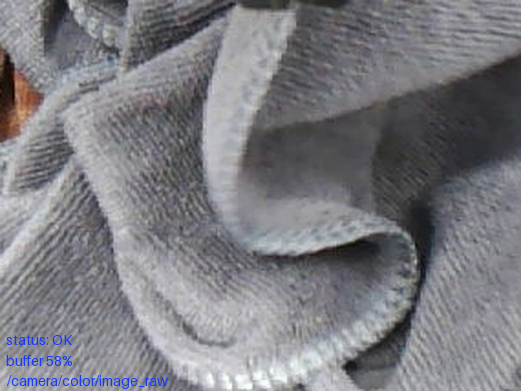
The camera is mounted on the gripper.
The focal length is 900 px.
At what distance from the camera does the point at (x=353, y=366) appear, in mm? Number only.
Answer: 180
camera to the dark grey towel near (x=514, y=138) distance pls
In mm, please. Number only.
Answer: 180
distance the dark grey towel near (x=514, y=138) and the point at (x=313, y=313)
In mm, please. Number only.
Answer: 54
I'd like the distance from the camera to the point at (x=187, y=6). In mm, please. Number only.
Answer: 179
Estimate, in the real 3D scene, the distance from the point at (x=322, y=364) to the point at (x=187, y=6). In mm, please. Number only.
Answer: 75
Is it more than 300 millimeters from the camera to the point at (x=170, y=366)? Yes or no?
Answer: no
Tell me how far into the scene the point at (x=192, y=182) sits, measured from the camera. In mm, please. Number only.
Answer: 180
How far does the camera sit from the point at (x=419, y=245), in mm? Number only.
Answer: 182
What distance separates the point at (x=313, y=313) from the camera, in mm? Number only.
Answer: 174
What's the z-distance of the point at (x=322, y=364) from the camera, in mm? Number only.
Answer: 173
